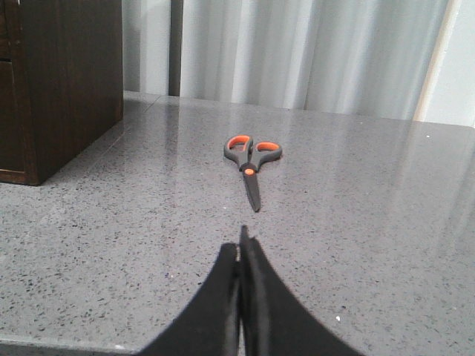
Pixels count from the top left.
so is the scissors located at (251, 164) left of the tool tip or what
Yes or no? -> No
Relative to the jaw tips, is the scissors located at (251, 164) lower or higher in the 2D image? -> Higher
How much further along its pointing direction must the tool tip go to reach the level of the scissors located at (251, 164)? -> 316 millimetres
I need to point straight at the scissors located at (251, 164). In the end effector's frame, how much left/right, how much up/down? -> Right 14 millimetres, down 78 millimetres
